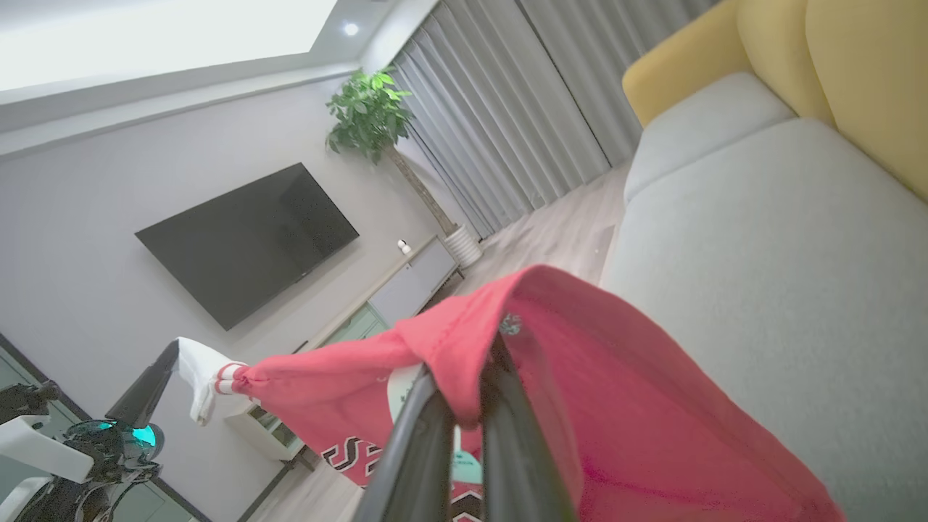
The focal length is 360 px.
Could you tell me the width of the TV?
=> approximately 73 cm
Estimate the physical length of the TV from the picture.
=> approximately 121 cm
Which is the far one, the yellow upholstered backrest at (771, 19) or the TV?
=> the TV
